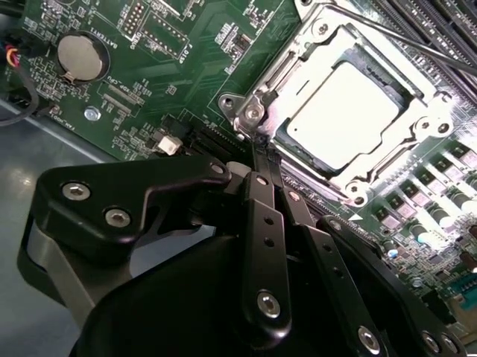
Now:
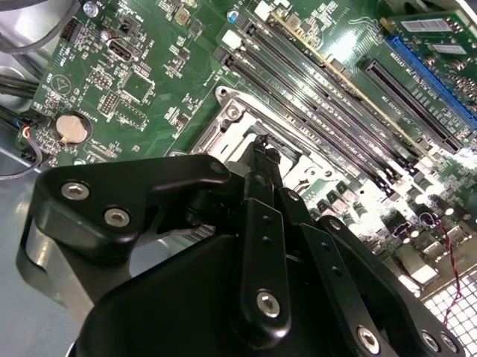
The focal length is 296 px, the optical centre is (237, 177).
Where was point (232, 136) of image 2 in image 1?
[317, 67]
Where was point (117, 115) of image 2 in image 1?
[146, 38]
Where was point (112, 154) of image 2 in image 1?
[138, 99]
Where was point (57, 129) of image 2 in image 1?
[59, 59]
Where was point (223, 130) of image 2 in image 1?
[303, 58]
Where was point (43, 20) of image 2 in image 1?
out of view
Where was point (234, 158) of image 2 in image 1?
[314, 101]
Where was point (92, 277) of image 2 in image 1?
on the gripper
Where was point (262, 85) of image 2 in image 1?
out of view
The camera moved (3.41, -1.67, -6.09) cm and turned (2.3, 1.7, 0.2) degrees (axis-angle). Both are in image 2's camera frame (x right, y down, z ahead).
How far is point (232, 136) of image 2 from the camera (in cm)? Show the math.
Same point in image 1: (317, 67)
Lens distortion: small
Corrected for the turn = (317, 67) rotated by (-2.3, -1.7, -0.2) degrees = (306, 81)
Shift in x = 306 − 232 = 74 px
Pixels from centre = 306 − 237 = 69 px
Depth = (focal length × move right − pixels from centre × move ahead) ÷ shift = (296 × 3.41 − 69 × (-6.09)) ÷ 74 = (1009.36 − (-420.21)) ÷ 74 = 1429.57 ÷ 74 = 19.3 cm
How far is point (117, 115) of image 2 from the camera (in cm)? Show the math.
Same point in image 1: (146, 38)
Lens distortion: small
Corrected for the turn = (146, 38) rotated by (-2.3, -1.7, -0.2) degrees = (138, 51)
Shift in y = 51 − 115 = -64 px
Pixels from centre = 51 − 177 = -126 px
Depth = (focal length × move down − pixels from centre × move ahead) ÷ shift = (296 × (-1.67) − (-126) × (-6.09)) ÷ (-64) = (-494.32 − 767.34) ÷ (-64) = -1261.66 ÷ (-64) = 19.7 cm
